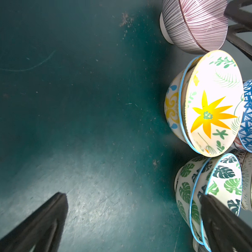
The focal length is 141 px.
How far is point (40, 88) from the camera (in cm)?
12.5
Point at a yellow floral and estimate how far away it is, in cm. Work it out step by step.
Position in the image: (212, 104)
Edges: (207, 136), (218, 99)
Size in the image = sqrt((218 - 207)^2 + (136 - 99)^2) = 39 px
Actual size: about 5.6 cm
Depth = focal length * actual size / size in the image = 141 * 5.6 / 39 = 20.2 cm
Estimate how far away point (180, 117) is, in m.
0.150
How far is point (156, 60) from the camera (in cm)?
19.8
